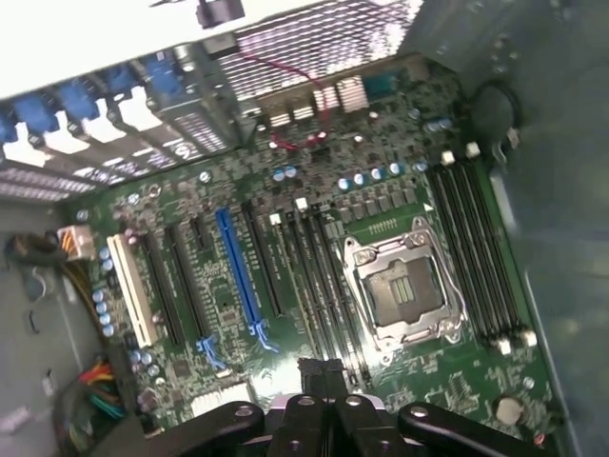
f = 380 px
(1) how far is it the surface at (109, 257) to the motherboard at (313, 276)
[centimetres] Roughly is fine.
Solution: Just about 16 centimetres.
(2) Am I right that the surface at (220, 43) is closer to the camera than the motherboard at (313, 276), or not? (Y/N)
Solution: Y.
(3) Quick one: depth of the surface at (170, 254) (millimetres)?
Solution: 286 millimetres from the camera.
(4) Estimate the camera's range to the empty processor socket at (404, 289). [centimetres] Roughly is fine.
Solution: It's about 29 centimetres away.
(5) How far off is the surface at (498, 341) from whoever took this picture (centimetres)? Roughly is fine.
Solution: Looks like 28 centimetres.
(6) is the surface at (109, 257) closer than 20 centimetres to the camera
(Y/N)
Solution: N.
